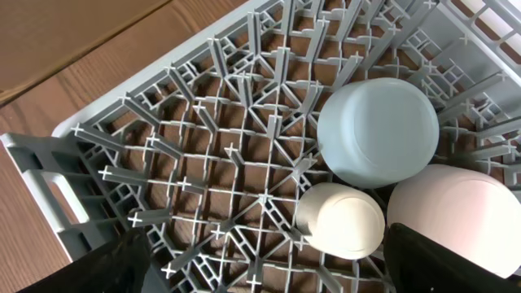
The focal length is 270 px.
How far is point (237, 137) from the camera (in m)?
0.34
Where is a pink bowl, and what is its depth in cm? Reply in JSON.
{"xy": [460, 216], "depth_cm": 23.4}
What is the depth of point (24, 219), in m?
0.33
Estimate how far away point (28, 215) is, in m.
0.33
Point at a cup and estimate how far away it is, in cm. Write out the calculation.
Position in the image: (342, 221)
Edge pixels: (330, 254), (350, 187)
Apparent size = √((350 − 330)² + (254 − 187)²) = 70 px
Real size ≈ 5.9 cm
Depth = focal length × real size / apparent size = 270 × 5.9 / 70 = 22.8 cm
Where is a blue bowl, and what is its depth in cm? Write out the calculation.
Position in the image: (378, 129)
Edge pixels: (319, 144), (437, 121)
Apparent size = √((437 − 319)² + (144 − 121)²) = 120 px
Real size ≈ 11.4 cm
Depth = focal length × real size / apparent size = 270 × 11.4 / 120 = 25.6 cm
